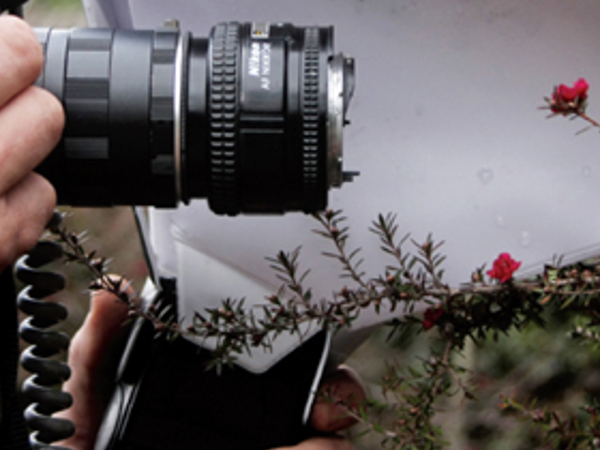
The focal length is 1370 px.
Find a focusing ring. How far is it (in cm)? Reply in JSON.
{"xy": [223, 116], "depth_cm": 44.7}
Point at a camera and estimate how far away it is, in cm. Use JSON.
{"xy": [133, 84], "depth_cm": 44.9}
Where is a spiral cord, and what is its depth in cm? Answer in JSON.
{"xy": [43, 352], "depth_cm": 52.6}
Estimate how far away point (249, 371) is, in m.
0.493
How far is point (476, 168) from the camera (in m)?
0.448
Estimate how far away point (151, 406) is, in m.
0.500
